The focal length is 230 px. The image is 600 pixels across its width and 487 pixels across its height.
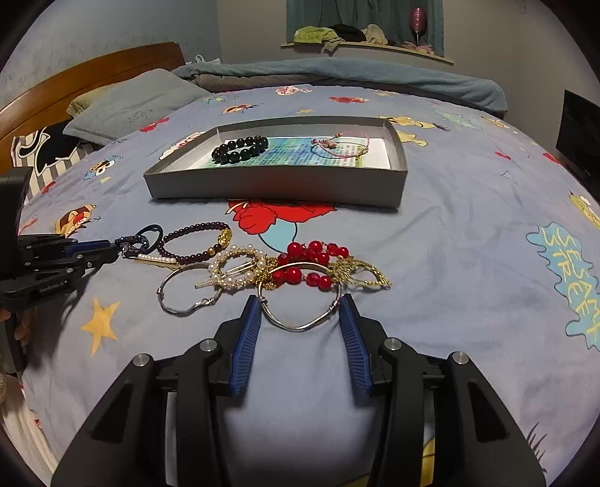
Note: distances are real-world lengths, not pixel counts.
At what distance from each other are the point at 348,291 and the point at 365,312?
17 mm

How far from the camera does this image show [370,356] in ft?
0.24

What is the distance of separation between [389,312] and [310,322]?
43 millimetres

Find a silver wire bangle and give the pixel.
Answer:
[300,317]

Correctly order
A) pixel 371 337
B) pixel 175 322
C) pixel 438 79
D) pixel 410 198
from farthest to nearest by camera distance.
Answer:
pixel 438 79 > pixel 410 198 > pixel 175 322 > pixel 371 337

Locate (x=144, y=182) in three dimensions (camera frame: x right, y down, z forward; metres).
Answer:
(-0.244, -0.101, 0.300)

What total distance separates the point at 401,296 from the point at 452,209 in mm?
120

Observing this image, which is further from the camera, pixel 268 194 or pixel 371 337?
pixel 268 194

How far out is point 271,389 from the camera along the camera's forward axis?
9.0cm

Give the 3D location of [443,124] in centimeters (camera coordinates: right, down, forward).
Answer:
(34.3, -28.3, 40.5)

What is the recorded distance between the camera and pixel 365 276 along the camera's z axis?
0.13m

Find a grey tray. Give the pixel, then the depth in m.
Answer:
(277, 184), 0.198 m

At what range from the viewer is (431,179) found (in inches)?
8.71

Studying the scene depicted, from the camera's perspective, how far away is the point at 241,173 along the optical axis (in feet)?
0.65

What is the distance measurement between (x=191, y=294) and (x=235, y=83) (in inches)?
47.79

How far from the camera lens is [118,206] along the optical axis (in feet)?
0.85

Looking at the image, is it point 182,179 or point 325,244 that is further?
point 182,179

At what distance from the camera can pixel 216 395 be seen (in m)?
0.06

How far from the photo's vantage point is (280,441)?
0.07 metres
